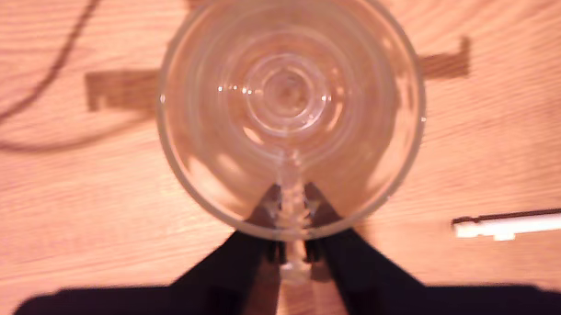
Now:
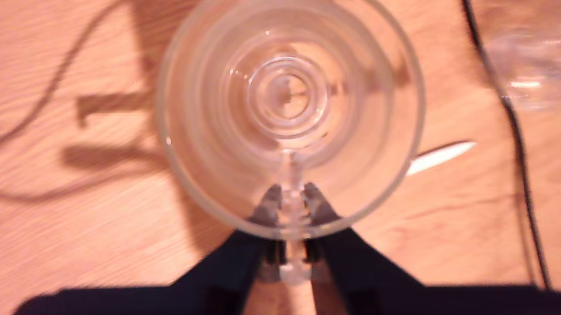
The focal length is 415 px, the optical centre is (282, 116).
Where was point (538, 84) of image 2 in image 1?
out of view
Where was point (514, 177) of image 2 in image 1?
out of view
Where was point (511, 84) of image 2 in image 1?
out of view
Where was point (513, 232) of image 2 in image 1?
out of view
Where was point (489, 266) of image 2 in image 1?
out of view
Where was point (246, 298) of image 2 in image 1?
on the gripper
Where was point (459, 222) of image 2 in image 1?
out of view
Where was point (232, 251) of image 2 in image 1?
on the gripper
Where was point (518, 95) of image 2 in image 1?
out of view
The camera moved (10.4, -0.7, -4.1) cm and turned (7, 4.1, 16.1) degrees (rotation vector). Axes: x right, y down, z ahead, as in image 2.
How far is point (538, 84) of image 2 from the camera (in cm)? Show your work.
Match in image 1: out of view, so can't triangulate
Estimated depth ≈ 28.5 cm
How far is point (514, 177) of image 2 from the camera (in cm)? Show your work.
Match in image 1: out of view, so can't triangulate
Estimated depth ≈ 28.4 cm
